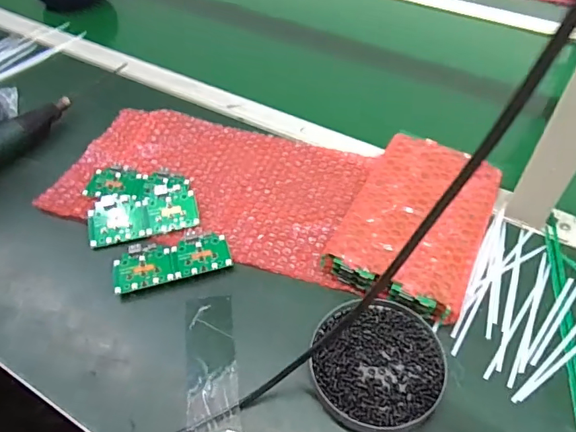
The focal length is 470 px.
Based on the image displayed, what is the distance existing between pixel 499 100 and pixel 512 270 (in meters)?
0.332

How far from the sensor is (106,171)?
56.6cm

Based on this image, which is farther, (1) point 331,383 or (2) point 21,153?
(2) point 21,153

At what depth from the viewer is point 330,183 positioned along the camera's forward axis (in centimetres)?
55.8

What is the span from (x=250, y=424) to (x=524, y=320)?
268mm

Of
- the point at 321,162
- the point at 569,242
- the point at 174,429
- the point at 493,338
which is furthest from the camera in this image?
the point at 321,162

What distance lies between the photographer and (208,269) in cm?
47.8

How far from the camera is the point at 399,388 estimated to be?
1.293 ft

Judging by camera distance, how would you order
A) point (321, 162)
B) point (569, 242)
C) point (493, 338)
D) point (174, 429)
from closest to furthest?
point (174, 429) → point (493, 338) → point (569, 242) → point (321, 162)

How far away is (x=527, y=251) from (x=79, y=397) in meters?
0.455

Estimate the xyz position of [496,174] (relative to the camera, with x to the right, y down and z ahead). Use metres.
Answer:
(0.233, -0.046, 0.528)

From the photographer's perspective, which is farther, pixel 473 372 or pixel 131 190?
pixel 131 190

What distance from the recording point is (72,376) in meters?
0.419

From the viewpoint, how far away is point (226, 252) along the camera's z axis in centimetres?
49.5

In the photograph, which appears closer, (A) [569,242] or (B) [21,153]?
(A) [569,242]

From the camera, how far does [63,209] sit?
52.9 centimetres

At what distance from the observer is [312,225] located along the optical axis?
51.7 centimetres

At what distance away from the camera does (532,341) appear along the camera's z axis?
0.429 m

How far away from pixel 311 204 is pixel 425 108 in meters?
0.302

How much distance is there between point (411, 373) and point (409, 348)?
22 millimetres

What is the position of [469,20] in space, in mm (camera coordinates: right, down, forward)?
(302, -324, 786)

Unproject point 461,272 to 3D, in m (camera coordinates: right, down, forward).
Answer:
(0.164, 0.053, 0.448)

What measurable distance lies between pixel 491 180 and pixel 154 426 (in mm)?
418
